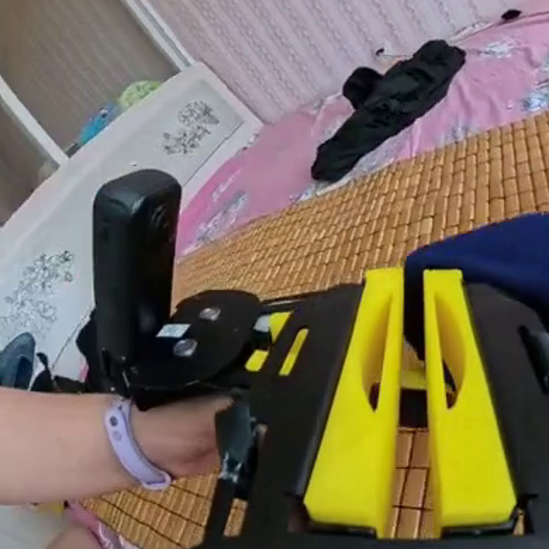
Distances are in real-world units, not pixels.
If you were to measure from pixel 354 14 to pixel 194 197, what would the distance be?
1.103 m

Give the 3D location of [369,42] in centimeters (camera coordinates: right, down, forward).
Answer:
(37.9, -108.1, 161.7)

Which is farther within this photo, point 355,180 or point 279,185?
point 279,185

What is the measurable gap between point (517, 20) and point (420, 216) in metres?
1.058

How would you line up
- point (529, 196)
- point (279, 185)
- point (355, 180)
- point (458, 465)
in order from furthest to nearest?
point (279, 185), point (355, 180), point (529, 196), point (458, 465)

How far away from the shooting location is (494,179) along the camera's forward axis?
0.565m

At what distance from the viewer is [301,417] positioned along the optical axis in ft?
0.245

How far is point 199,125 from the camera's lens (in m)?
1.907

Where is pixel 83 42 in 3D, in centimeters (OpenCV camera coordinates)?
(-106.0, -113.3, 177.6)

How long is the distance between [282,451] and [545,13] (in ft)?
5.053

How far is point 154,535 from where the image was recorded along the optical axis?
0.574 meters

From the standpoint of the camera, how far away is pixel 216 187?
1.812m

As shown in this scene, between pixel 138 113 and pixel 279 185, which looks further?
pixel 138 113

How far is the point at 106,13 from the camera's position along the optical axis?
5.987 ft

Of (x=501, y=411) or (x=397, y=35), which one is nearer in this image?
(x=501, y=411)

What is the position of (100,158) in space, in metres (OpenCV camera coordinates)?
(-0.754, -0.468, 1.600)

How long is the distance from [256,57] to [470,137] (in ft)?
5.030

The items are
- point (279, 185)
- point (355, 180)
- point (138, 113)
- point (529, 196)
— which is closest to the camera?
point (529, 196)

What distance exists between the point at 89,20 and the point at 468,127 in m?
2.029

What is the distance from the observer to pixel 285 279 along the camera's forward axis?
81.9 centimetres

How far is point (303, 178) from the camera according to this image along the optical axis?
116.3cm

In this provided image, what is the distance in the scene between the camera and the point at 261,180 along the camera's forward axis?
1.427 m

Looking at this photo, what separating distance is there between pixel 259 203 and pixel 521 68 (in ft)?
2.843
